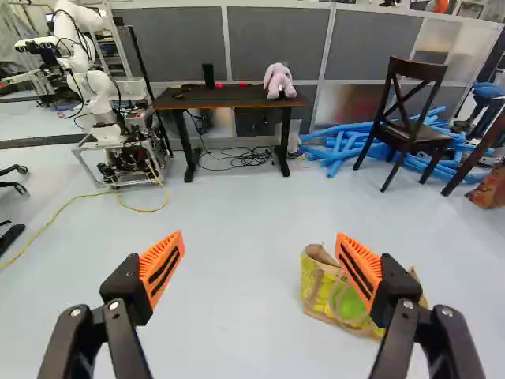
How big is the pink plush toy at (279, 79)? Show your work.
Physical span ≈ 24.2 cm
Edge pixels: (278, 62), (280, 96)
Apparent span = √((280 - 278)² + (96 - 62)²) = 34 px
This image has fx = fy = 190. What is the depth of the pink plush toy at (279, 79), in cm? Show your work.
Depth = focal length · physical span / apparent span = 190 · 24.2 / 34 = 135.2 cm
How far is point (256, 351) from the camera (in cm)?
78.6
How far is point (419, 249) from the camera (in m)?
1.153
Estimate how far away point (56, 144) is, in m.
2.205
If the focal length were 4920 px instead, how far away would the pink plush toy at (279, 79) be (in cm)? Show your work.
Depth = focal length · physical span / apparent span = 4920 · 24.2 / 34 = 3501.9 cm
